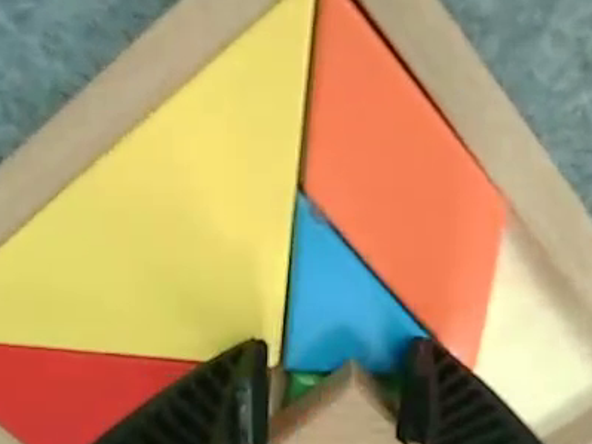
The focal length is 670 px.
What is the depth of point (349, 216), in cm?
11.5
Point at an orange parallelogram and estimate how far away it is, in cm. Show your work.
Position in the image: (392, 168)
Edges: (331, 220), (449, 130)
Size in pixels = √((449 - 331)² + (220 - 130)²) = 148 px
Physical size ≈ 2.5 cm
Distance = focal length × physical size / size in pixels = 670 × 2.5 / 148 = 11.3 cm
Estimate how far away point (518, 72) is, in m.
0.117
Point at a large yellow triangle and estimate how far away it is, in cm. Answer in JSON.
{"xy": [163, 220], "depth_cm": 11.6}
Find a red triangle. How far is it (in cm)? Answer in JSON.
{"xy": [74, 398], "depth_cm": 12.9}
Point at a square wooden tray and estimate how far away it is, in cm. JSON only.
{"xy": [459, 101], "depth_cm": 10.9}
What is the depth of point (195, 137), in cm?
11.1
